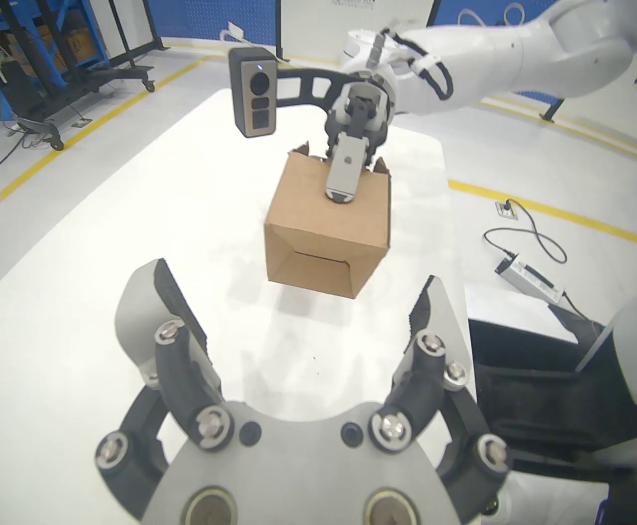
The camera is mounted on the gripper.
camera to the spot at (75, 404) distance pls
8.3 inches

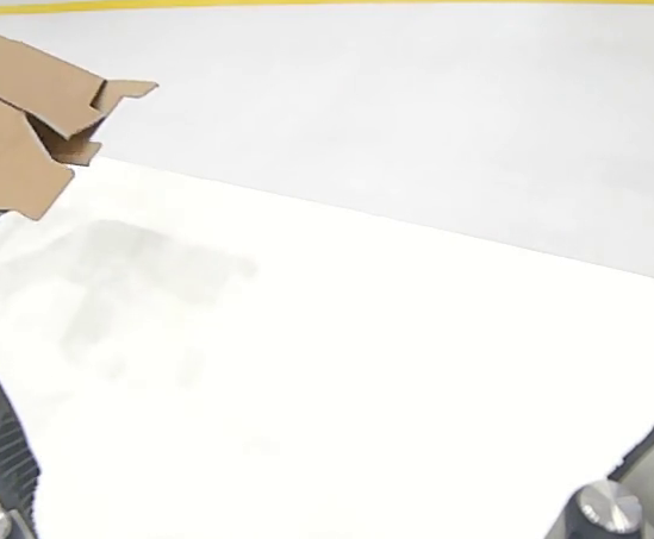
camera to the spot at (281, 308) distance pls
18.4 inches

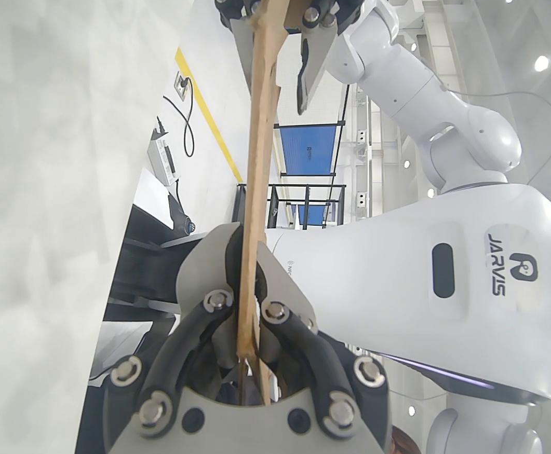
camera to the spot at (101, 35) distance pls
10.0 inches

